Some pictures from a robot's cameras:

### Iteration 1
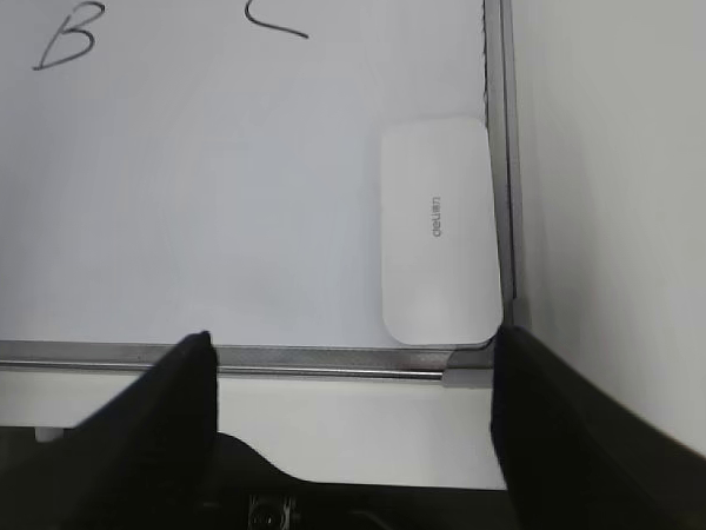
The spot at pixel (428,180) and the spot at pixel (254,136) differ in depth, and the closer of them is the spot at pixel (428,180).
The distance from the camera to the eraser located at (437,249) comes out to 317 mm.
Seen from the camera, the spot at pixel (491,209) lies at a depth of 315 mm.
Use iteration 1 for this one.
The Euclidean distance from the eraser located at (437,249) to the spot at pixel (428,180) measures 42 mm.

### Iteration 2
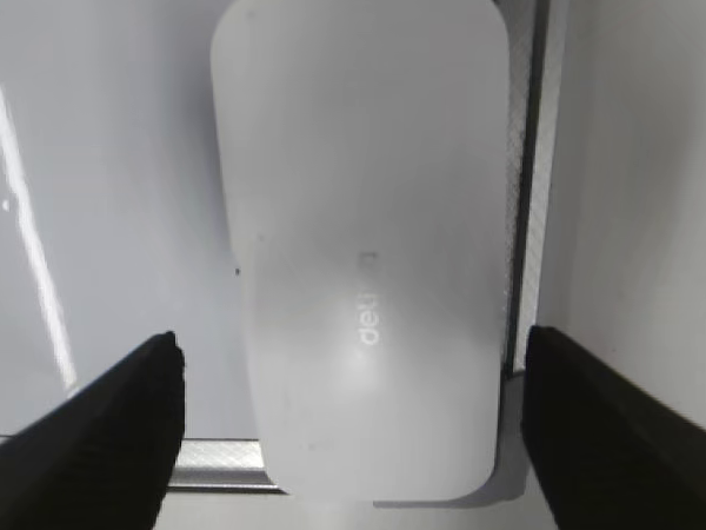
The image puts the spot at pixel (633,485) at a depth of 78 mm.

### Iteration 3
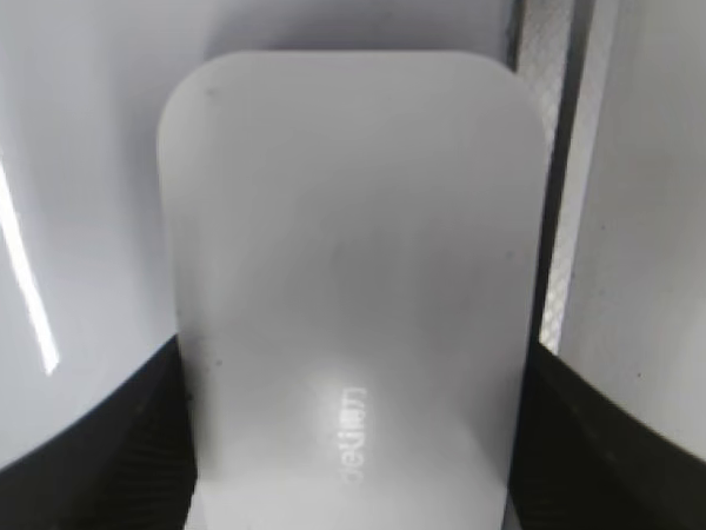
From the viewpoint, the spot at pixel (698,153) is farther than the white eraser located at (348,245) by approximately 38 mm.
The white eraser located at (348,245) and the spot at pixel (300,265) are 9 mm apart.
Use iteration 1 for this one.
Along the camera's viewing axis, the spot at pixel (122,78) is 426 mm out.
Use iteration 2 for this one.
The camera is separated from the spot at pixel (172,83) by 157 mm.
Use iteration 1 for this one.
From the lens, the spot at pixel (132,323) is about 362 mm away.
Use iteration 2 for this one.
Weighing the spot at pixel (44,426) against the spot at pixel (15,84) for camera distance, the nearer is the spot at pixel (44,426).
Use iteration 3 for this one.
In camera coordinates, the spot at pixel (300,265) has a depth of 96 mm.
